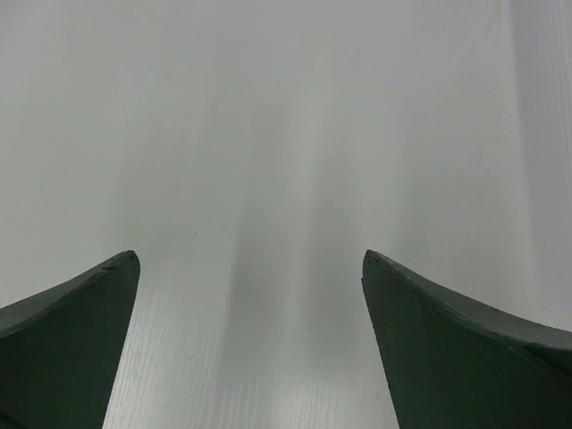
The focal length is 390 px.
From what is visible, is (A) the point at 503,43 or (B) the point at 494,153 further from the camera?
(A) the point at 503,43

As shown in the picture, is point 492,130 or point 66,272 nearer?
point 66,272

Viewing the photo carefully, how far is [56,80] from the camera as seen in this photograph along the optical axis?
10.36 inches

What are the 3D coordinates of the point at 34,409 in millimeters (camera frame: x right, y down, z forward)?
(-52, 41, 75)

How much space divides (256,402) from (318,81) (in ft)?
0.703

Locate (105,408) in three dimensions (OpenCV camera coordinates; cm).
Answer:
(-5.6, 6.0, 11.4)

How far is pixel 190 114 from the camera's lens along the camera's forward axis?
26.4 cm

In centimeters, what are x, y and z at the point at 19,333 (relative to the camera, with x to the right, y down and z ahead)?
(-5.2, 2.3, 7.0)

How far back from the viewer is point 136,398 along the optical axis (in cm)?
21.3

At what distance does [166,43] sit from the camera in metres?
0.278

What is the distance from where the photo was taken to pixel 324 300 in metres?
0.236

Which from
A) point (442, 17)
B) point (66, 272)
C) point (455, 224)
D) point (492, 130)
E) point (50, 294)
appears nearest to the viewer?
point (50, 294)

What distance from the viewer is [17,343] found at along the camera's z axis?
0.229 ft

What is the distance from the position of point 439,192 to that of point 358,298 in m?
0.089

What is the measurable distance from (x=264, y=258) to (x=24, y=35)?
0.246 metres

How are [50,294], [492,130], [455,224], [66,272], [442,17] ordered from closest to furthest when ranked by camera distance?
[50,294] → [66,272] → [455,224] → [492,130] → [442,17]

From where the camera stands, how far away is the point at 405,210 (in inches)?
10.07

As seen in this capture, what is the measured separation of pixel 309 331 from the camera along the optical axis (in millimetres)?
231

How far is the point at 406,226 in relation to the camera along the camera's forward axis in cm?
25.3

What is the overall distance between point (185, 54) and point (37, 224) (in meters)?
0.156

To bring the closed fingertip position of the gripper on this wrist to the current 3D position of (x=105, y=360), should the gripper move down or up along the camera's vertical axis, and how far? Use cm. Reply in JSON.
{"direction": "down", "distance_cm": 2.7}

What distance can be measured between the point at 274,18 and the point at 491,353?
282mm

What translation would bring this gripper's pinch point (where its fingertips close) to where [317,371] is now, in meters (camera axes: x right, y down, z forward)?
(0.032, 0.073, 0.076)

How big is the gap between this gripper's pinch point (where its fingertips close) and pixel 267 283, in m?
0.091

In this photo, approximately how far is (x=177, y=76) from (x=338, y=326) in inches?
7.96

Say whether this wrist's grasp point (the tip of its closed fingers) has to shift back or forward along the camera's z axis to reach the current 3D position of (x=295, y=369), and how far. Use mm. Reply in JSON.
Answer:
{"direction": "forward", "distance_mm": 76}
